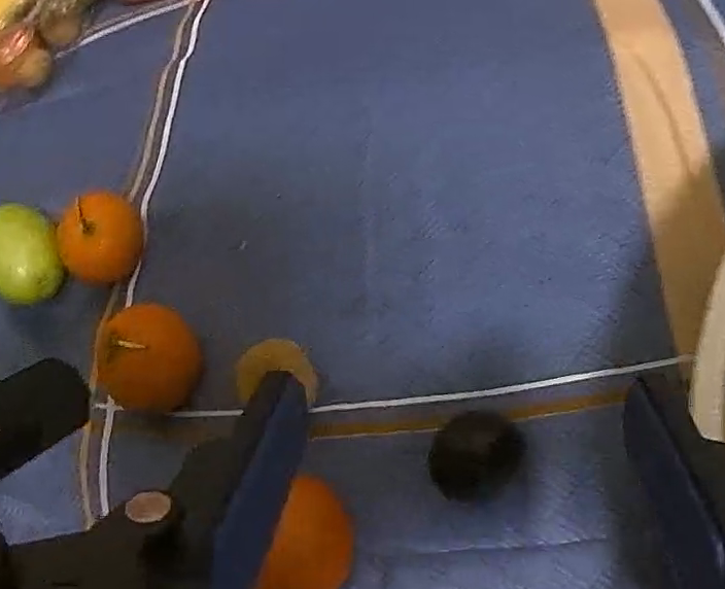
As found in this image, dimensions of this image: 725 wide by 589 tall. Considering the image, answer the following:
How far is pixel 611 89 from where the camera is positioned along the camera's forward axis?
20.2 centimetres

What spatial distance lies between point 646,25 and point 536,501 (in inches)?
6.98

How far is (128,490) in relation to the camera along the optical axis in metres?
0.20

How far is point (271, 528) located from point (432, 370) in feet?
0.32

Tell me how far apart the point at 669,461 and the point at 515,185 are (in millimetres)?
130

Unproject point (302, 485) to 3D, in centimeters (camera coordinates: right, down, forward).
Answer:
(-1.7, 5.1, 16.2)

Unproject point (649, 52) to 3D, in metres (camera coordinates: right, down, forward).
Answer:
(0.104, -0.088, 0.201)

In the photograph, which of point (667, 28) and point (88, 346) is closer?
point (667, 28)

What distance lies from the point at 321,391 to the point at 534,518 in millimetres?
75

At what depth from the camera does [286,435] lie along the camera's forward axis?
0.11 meters

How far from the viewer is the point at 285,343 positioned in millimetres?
192

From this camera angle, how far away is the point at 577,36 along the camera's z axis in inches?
8.59

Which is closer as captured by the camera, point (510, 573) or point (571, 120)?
point (510, 573)

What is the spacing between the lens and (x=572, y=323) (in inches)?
7.01

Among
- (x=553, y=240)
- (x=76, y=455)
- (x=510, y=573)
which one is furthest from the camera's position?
(x=76, y=455)

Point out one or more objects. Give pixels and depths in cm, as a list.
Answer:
- small dark fruit [475, 454]: 15.4 cm

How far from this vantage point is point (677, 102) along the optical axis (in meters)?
0.19

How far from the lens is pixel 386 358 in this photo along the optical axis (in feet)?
0.64
